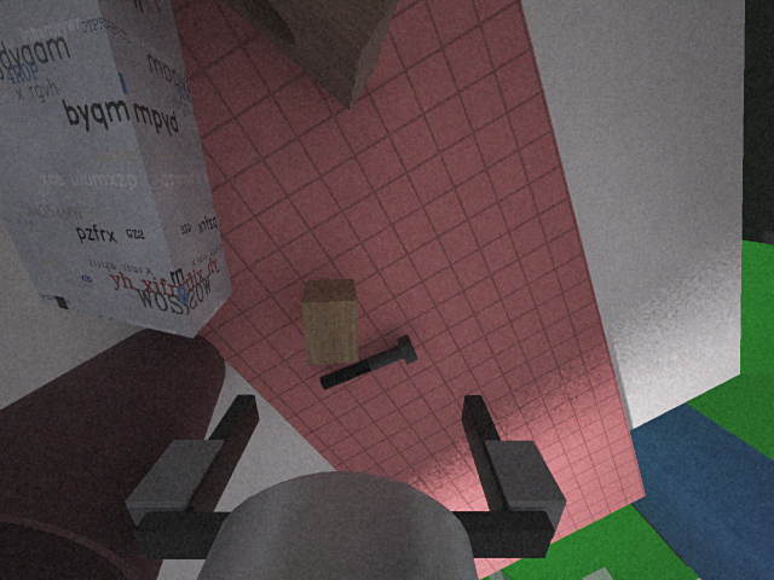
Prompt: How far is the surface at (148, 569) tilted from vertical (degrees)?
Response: 7°

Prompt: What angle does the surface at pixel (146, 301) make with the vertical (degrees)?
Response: 62°

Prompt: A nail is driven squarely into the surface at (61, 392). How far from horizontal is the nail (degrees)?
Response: 6°

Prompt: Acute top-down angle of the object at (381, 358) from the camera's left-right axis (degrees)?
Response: 20°

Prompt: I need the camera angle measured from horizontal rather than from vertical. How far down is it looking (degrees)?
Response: 67°

